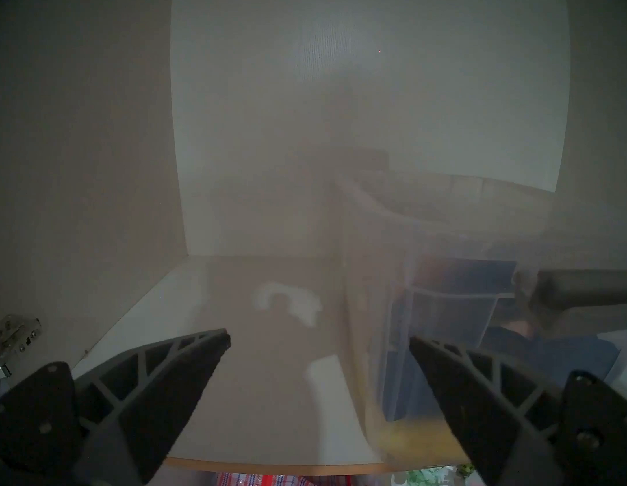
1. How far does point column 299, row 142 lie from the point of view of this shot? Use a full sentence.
Looking through the camera, point column 299, row 142 is about 62.8 centimeters away.
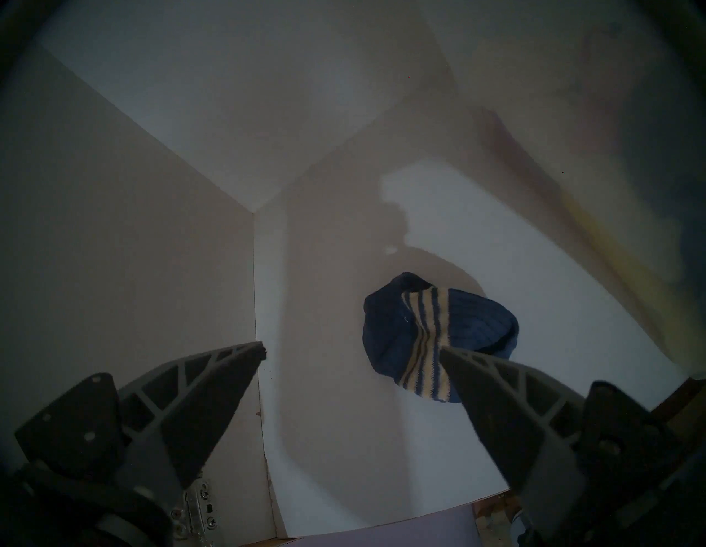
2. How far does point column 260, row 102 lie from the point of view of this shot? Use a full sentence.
Looking through the camera, point column 260, row 102 is about 38.9 centimeters away.
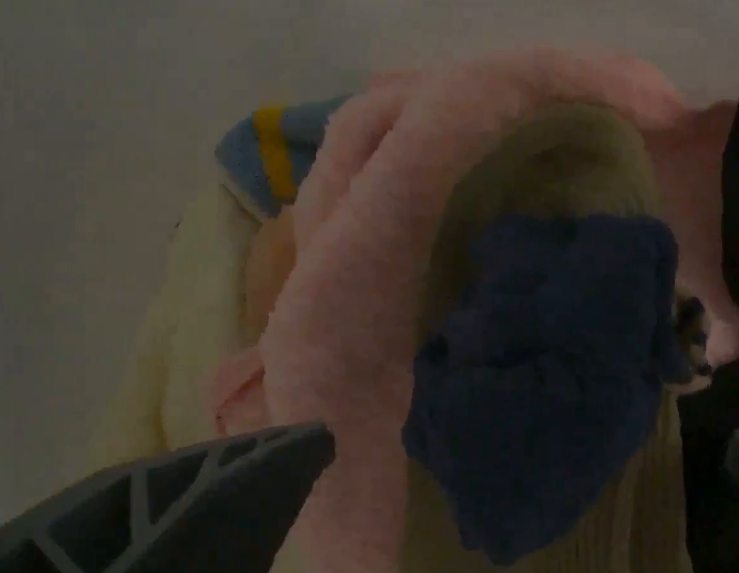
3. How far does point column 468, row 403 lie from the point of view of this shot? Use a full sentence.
Looking through the camera, point column 468, row 403 is about 14.9 centimeters away.
